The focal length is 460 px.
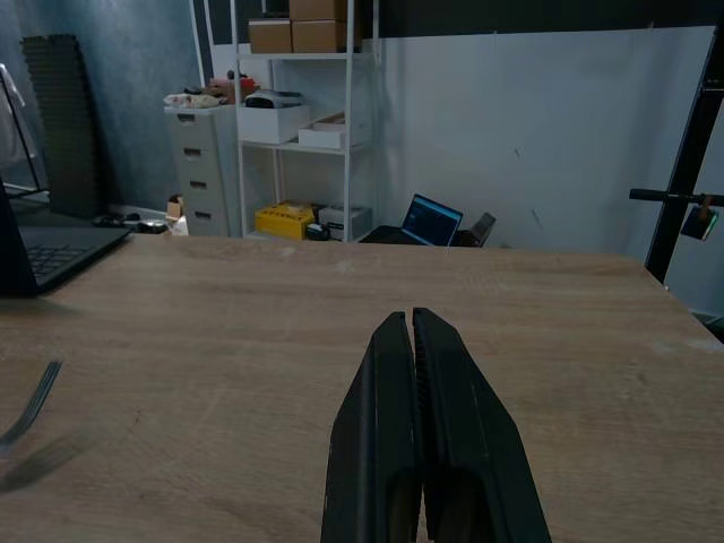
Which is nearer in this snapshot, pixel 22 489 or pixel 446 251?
pixel 22 489

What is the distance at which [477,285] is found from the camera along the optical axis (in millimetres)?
508

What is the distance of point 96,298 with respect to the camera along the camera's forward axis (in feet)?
1.597

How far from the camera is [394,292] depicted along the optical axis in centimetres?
49.6

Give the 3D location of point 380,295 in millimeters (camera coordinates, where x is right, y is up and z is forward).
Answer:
(18, -33, 488)

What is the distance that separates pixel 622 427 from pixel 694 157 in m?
1.253

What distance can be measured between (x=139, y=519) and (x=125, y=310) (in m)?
0.260

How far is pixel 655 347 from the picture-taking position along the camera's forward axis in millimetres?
397

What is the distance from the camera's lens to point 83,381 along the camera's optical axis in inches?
14.20

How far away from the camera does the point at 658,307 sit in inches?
18.18

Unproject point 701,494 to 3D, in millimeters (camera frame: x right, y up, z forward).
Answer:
(192, -131, 262)

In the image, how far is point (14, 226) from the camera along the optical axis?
0.456 metres

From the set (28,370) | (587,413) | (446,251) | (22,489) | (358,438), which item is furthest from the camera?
(446,251)

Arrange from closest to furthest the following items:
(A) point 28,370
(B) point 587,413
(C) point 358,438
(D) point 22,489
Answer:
(C) point 358,438 < (D) point 22,489 < (B) point 587,413 < (A) point 28,370

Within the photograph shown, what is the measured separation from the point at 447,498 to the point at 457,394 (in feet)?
0.052

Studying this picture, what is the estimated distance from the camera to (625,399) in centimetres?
33.7

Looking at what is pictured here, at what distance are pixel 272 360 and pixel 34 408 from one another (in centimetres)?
17.1

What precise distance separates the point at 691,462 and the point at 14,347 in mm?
527

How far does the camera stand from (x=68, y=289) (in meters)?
0.506

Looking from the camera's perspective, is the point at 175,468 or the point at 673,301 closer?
the point at 175,468

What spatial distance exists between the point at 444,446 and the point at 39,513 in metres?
0.294

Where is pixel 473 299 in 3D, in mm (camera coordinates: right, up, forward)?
(115, -36, 481)

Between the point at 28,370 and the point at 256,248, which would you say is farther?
the point at 256,248
